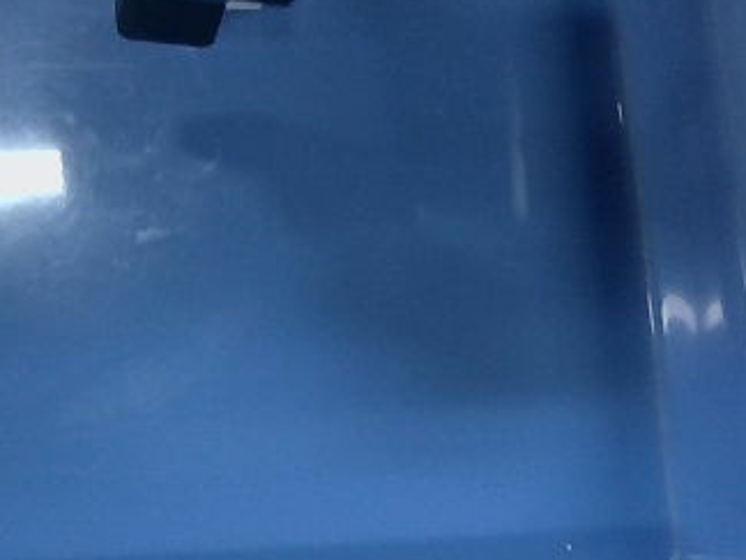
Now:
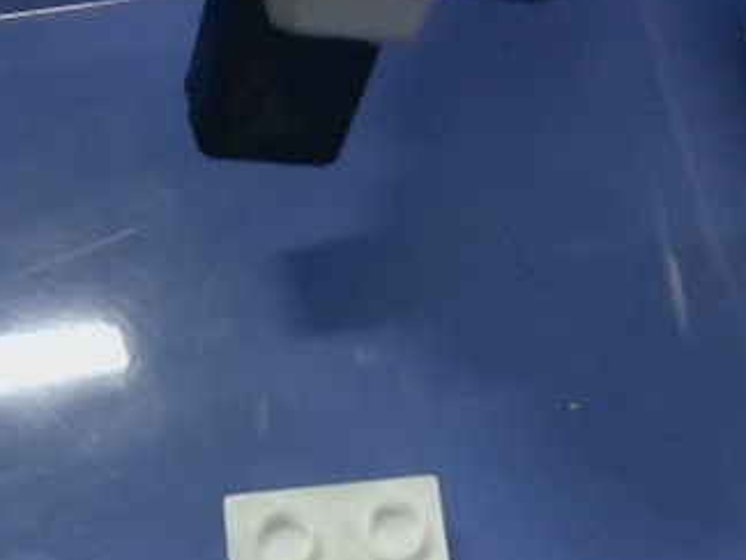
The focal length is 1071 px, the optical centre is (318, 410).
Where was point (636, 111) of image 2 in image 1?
out of view
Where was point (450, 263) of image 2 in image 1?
out of view
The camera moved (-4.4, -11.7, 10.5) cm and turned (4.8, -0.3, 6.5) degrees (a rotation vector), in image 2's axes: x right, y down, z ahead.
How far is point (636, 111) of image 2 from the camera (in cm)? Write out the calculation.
Match in image 1: out of view, so can't triangulate
Depth ≈ 19.7 cm
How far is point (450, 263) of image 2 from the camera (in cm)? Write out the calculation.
Match in image 1: out of view, so can't triangulate
Depth ≈ 18.9 cm
